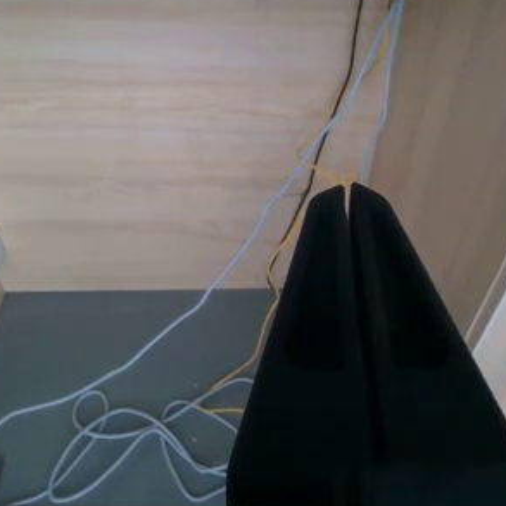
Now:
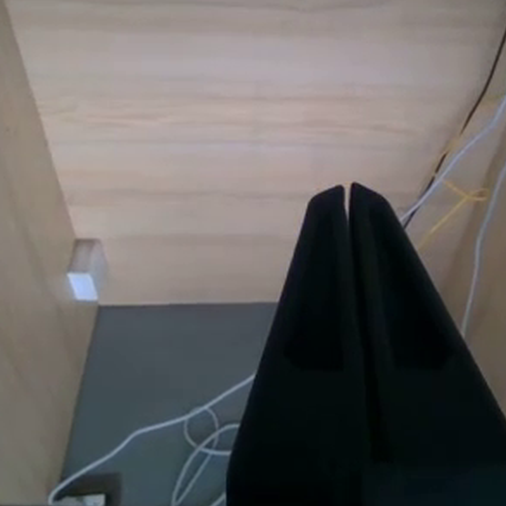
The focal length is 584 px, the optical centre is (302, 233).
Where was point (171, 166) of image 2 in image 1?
[51, 151]
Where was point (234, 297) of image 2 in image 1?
[141, 285]
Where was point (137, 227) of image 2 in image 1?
[29, 212]
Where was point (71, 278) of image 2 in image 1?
out of view
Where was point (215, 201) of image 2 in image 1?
[102, 186]
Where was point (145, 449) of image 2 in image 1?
[31, 432]
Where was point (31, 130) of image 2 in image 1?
out of view
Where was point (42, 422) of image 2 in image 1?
out of view
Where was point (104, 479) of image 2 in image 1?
out of view
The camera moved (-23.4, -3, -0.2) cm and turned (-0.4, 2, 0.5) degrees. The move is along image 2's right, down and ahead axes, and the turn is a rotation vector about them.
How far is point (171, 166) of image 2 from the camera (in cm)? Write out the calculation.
Match in image 1: (51, 151)
Lens distortion: small
Without the rotation = (51, 151) rotated by (0.4, -2, -0.5) degrees = (25, 148)
Disparity in x = 25 - 171 = -146 px
Pixels from centre = 25 - 302 = -277 px
Depth = (focal length * move right - pixels from centre * move ahead) / disparity = (584 * (-23.4) - (-277) * (-0.2)) / (-146) = (-13665.6 - 55.4) / (-146) = -13721 / (-146) = 94.0 cm
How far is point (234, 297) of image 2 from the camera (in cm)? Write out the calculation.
Match in image 1: (141, 285)
Lens distortion: small
Without the rotation = (141, 285) rotated by (0.4, -2, -0.5) degrees = (119, 283)
Disparity in x = 119 - 234 = -115 px
Pixels from centre = 119 - 302 = -183 px
Depth = (focal length * move right - pixels from centre * move ahead) / disparity = (584 * (-23.4) - (-183) * (-0.2)) / (-115) = (-13665.6 - 36.6) / (-115) = -13702.2 / (-115) = 119.1 cm
